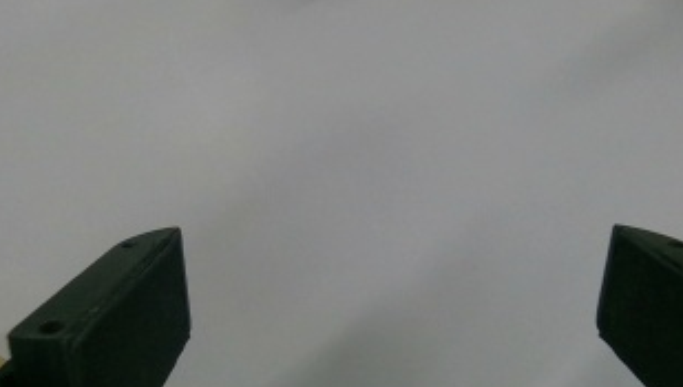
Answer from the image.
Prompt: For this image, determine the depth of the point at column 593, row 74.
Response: Around 20.9 centimeters.

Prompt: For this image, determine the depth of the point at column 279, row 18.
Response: Around 24.7 centimeters.

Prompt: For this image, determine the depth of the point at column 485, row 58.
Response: Around 22.0 centimeters.

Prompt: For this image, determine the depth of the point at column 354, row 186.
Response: Around 18.3 centimeters.

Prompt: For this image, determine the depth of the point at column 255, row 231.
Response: Around 17.5 centimeters.

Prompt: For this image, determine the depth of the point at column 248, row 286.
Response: Around 16.2 centimeters.

